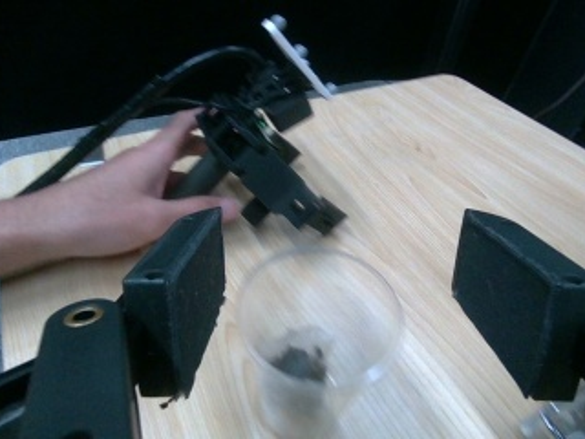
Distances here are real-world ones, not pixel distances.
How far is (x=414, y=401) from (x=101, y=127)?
27.3 cm

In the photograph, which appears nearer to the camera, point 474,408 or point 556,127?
point 474,408

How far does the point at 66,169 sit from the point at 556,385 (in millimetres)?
305

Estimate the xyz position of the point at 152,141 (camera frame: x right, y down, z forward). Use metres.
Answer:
(-0.098, -0.055, 0.282)

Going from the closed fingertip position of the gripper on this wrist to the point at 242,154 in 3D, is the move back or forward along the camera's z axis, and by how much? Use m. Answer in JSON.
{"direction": "forward", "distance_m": 0.150}

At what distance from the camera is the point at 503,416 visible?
0.234 m

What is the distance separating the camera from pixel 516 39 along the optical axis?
1330mm

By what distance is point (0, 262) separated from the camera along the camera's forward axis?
0.795 feet

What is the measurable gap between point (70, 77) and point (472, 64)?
1362mm

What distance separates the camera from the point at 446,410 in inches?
9.21

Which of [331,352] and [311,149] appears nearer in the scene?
[331,352]

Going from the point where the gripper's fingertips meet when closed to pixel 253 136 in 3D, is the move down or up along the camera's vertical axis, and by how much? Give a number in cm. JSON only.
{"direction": "up", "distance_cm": 6.0}

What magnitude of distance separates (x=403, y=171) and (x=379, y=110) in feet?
0.409

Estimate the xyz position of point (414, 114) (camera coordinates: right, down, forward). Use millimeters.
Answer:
(154, -133, 499)

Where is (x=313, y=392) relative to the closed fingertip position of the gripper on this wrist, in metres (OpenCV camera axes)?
(-0.003, 0.061, 0.042)

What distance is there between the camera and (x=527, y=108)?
4.588 ft

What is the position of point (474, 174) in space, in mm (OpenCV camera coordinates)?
(191, -47, 411)

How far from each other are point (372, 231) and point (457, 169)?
146 mm

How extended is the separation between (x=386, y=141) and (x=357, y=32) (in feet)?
3.027

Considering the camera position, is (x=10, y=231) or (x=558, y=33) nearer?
(x=10, y=231)

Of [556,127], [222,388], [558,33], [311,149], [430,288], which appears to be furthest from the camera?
[556,127]

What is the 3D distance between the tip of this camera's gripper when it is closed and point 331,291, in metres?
0.118

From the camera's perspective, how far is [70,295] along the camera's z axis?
273 millimetres

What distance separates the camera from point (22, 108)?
970mm

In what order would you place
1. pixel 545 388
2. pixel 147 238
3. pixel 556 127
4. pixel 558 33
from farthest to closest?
1. pixel 556 127
2. pixel 558 33
3. pixel 147 238
4. pixel 545 388

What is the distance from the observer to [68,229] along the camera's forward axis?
0.246 metres

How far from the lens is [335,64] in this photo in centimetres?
126.7
